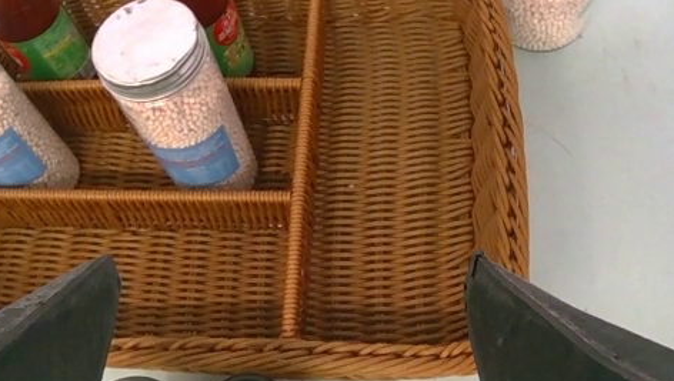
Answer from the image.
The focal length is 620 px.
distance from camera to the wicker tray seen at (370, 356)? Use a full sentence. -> As far as I can tell, the wicker tray seen at (370, 356) is 321 mm from the camera.
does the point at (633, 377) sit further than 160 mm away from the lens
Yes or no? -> no
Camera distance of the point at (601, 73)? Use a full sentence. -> The image puts the point at (601, 73) at a depth of 459 mm.
